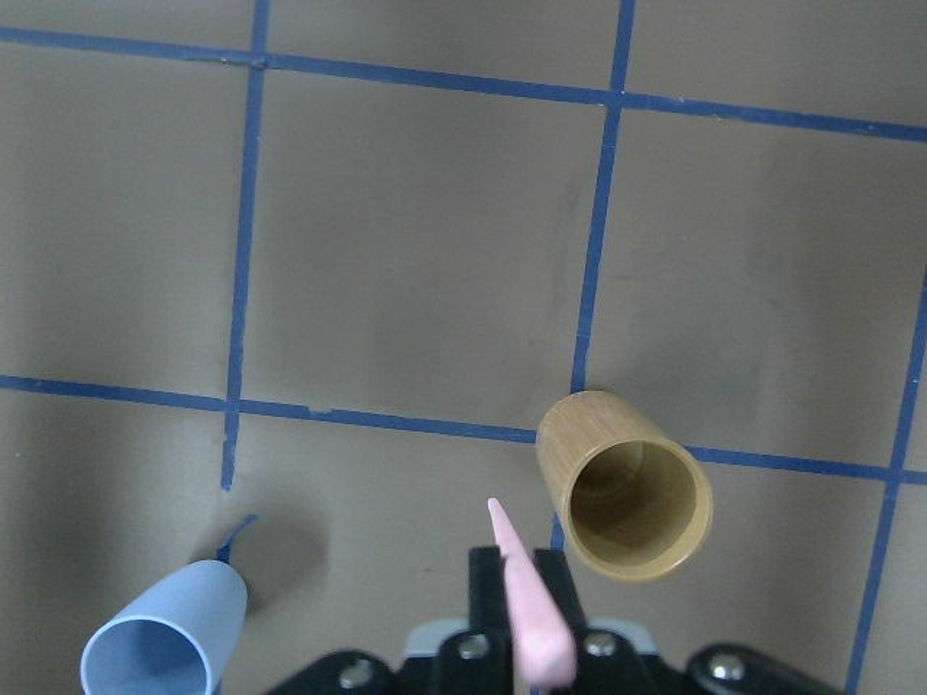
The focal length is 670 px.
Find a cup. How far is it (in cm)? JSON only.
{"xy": [629, 491], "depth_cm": 46.2}
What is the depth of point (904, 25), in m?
0.448
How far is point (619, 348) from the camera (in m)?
0.476
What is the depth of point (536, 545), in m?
0.495
